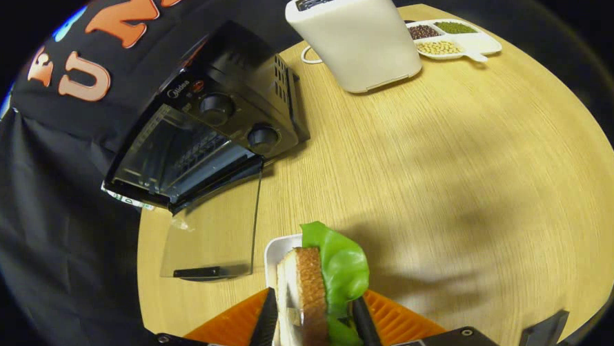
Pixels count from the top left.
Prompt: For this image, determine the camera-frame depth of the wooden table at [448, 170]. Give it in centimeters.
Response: The wooden table at [448, 170] sits about 19.3 cm away.

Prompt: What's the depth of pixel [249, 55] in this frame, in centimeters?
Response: It's 25.7 cm away.

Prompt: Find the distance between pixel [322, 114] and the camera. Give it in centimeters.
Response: Approximately 30.3 cm.

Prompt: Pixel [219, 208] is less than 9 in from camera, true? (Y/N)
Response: N.

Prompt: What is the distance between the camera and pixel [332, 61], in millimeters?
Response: Somewhere near 228 mm.

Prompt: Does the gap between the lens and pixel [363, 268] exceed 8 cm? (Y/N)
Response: Y.

